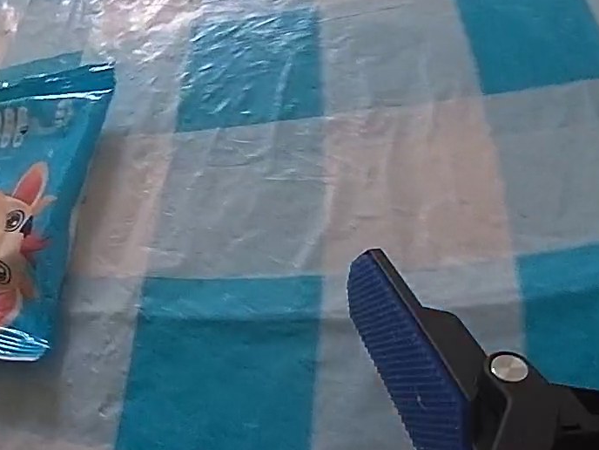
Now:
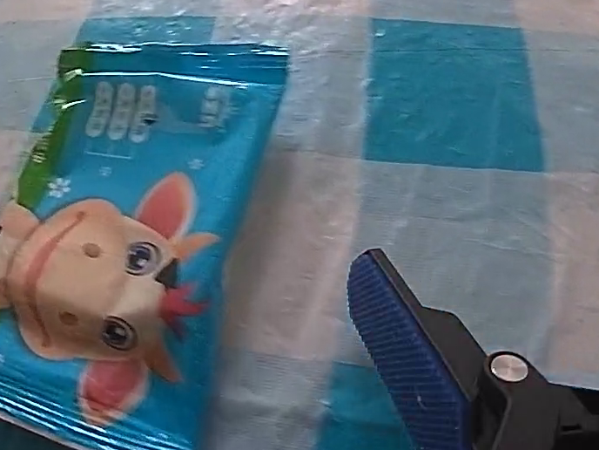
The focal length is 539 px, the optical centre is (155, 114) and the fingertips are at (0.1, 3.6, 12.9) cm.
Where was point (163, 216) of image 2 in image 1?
[28, 191]
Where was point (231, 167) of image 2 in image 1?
[69, 151]
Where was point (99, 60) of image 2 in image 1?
out of view
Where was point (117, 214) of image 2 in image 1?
[2, 195]
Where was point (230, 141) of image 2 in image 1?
[71, 134]
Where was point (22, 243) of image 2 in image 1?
out of view
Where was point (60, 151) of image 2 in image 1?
out of view
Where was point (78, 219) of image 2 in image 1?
out of view
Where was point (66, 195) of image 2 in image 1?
out of view
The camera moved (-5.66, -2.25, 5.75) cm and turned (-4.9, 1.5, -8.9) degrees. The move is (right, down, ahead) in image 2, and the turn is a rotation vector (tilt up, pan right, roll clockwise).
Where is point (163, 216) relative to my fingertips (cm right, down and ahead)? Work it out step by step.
Match in image 1: (28, 191)
Lens distortion: small
Corrected for the turn = (28, 191) rotated by (4.9, -1.5, 8.9) degrees = (7, 123)
Parallax in x = 7 - 163 = -156 px
Pixels from centre = 7 - 155 = -148 px
Depth = (focal length · move right - pixels from centre · move ahead) / parallax = (539 · (-5.66) - (-148) · 5.75) / (-156) = (-3050.74 - (-851)) / (-156) = -2199.74 / (-156) = 14.1 cm
Right of the camera = (x - centre x) · depth / focal length = (163 - 155) · 14.1 / 539 = 0.2 cm
Down from the camera = (y - centre y) · depth / focal length = (216 - 114) · 14.1 / 539 = 2.7 cm
From the fingertips = (right, down, depth) - fingertips = (0.2, 2.7, 14.1) - (0.1, 3.6, 12.9) = (0.1, -0.9, 1.2) cm
Between the fingers? maybe
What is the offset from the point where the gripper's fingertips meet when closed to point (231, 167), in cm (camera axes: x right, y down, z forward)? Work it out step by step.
Match in image 1: (69, 151)
Lens distortion: small
Corrected for the turn = (69, 151) rotated by (4.9, -1.5, 8.9) degrees = (53, 90)
Parallax in x = 53 - 231 = -178 px
Pixels from centre = 53 - 155 = -102 px
Depth = (focal length · move right - pixels from centre · move ahead) / parallax = (539 · (-5.66) - (-102) · 5.75) / (-178) = (-3050.74 - (-586.5)) / (-178) = -2464.24 / (-178) = 13.8 cm
Right of the camera = (x - centre x) · depth / focal length = (231 - 155) · 13.8 / 539 = 1.9 cm
Down from the camera = (y - centre y) · depth / focal length = (167 - 114) · 13.8 / 539 = 1.4 cm
From the fingertips = (right, down, depth) - fingertips = (1.9, 1.4, 13.8) - (0.1, 3.6, 12.9) = (1.8, -2.2, 0.9) cm
Between the fingers? no
